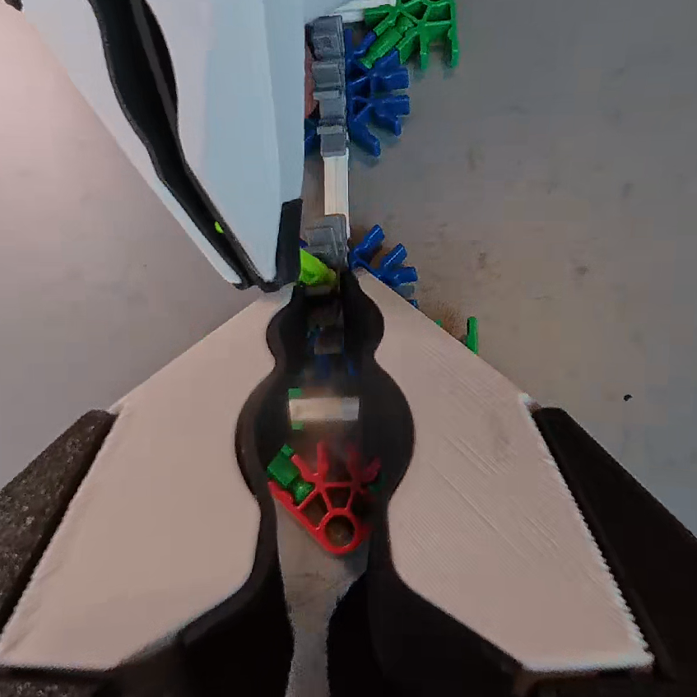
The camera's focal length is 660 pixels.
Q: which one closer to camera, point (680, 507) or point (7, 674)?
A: Point (7, 674).
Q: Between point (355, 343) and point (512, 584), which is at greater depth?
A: Point (355, 343).
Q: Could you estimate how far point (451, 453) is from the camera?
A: 9.0 centimetres.
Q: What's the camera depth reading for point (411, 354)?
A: 10.9 centimetres.
